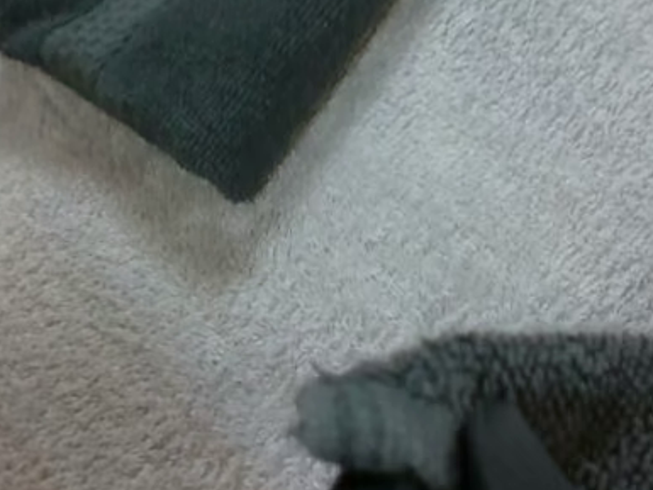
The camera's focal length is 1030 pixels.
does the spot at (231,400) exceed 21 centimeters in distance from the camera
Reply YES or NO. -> YES
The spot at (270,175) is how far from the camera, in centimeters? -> 32.4 centimeters
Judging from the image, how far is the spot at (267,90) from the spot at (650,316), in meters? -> 0.128 meters
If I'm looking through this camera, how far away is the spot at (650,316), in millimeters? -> 270 millimeters
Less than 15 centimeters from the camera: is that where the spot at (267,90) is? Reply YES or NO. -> NO
